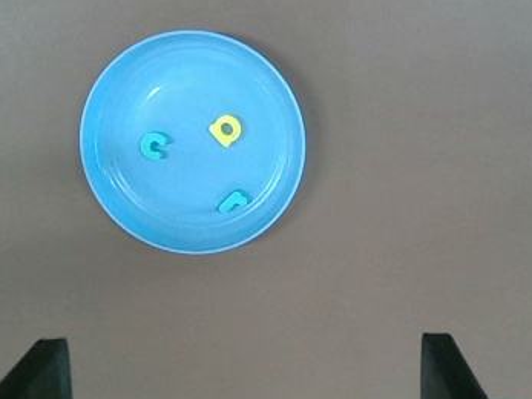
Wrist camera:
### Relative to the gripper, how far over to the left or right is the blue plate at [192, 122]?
Left: 0.075 meters.

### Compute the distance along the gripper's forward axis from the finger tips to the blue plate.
0.374 meters.

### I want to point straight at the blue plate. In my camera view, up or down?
Up.

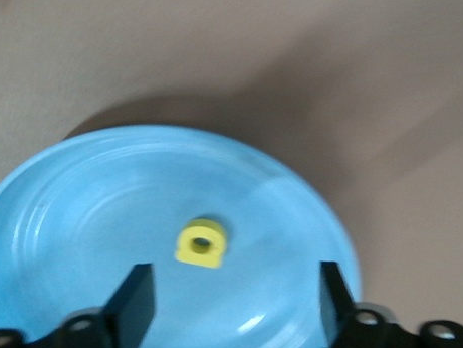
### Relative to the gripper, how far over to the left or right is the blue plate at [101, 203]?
Left: 0.074 meters.

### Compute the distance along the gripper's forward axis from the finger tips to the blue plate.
0.041 meters.

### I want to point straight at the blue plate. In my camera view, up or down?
Up.

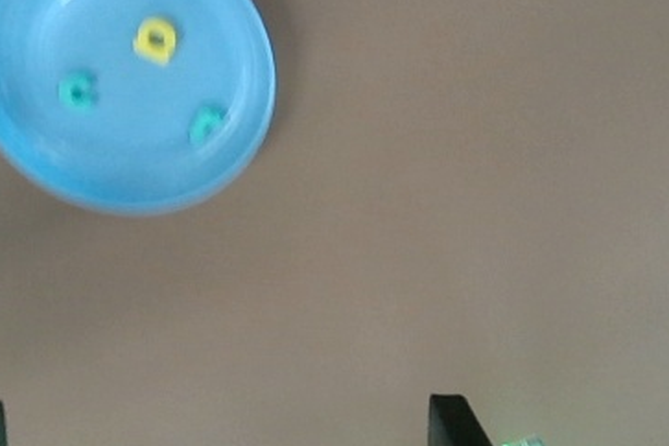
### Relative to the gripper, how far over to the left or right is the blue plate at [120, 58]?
Left: 0.086 meters.

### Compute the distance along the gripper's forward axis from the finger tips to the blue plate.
0.311 meters.

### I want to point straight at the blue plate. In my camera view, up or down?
Up.

